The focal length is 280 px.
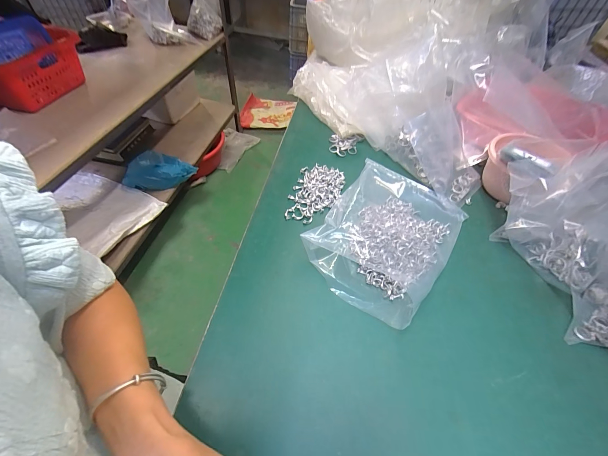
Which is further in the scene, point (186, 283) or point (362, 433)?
point (186, 283)

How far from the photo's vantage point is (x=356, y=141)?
0.64m

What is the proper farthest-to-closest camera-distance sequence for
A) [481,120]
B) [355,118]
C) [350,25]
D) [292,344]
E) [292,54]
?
1. [292,54]
2. [350,25]
3. [355,118]
4. [481,120]
5. [292,344]

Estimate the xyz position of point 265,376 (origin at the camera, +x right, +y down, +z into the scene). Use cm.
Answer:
(-4.6, 17.7, 33.3)

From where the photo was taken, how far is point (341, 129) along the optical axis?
2.018ft

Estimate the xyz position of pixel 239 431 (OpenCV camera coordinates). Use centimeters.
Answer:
(-6.8, 21.4, 29.3)

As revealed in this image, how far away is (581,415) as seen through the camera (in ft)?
1.10

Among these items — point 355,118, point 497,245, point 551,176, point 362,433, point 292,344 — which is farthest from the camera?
point 355,118

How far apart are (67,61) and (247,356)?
1163mm

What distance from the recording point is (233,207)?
138.8 cm

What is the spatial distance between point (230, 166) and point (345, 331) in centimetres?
144.0

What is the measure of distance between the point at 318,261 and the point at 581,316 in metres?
0.39

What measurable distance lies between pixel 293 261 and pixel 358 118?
16.81 inches

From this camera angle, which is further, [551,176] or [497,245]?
[497,245]

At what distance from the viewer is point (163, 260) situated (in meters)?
1.25

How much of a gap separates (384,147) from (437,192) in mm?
165

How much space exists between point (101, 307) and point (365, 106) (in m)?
0.64

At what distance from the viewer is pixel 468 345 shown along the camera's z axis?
1.239 feet

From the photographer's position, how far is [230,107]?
168.5 cm

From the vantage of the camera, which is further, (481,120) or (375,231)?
(481,120)

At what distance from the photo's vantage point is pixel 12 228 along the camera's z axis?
0.606 ft

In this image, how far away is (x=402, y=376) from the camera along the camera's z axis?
13.61 inches

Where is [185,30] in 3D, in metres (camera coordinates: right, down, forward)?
(-0.573, -0.959, 1.353)
